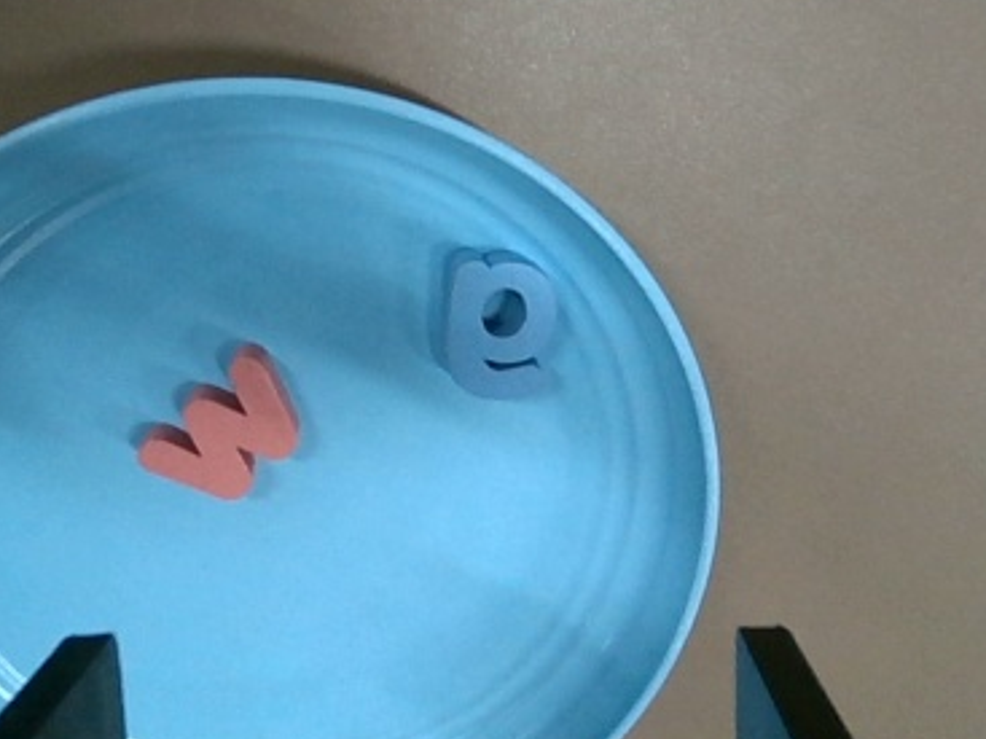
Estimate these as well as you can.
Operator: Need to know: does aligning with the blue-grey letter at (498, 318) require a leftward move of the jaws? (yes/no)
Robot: No
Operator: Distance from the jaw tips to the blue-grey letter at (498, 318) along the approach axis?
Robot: About 0.070 meters
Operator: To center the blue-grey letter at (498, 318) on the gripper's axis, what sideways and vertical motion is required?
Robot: 0.011 meters to the right and 0.040 meters up
